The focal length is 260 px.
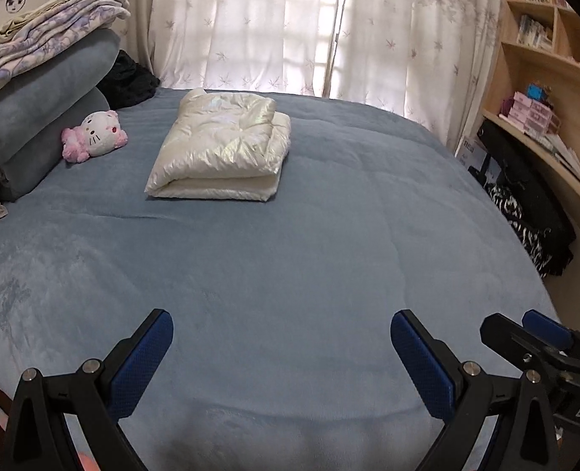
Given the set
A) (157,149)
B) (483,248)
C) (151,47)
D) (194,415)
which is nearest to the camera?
(194,415)

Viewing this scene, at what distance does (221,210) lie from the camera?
1.625 feet

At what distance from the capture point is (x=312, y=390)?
0.27 meters

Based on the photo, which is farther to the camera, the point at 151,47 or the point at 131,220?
the point at 151,47

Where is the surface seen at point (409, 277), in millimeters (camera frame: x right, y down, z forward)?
(215, 75, 427)

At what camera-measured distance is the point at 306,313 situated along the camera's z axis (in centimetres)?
35.4

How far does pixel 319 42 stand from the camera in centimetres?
108.3

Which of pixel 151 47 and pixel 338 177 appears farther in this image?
pixel 151 47

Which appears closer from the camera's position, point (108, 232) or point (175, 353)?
point (175, 353)

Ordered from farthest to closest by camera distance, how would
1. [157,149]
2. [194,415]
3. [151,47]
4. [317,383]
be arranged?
[151,47], [157,149], [317,383], [194,415]

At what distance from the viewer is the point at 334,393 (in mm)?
271

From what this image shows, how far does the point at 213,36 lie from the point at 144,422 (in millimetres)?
1541

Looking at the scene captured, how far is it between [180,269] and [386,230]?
400 mm

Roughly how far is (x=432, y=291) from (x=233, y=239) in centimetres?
36.9

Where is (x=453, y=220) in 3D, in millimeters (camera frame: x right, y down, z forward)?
(433, -41, 586)

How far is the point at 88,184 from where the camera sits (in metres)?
0.51

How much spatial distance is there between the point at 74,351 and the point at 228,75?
1.43m

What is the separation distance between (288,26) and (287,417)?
150.7cm

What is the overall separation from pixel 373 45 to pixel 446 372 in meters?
1.47

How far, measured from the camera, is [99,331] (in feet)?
0.89

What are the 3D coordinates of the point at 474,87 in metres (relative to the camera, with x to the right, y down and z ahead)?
(1.057, -0.835, 1.005)

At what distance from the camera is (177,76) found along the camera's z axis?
1180 mm

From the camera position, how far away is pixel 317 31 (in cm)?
103.7
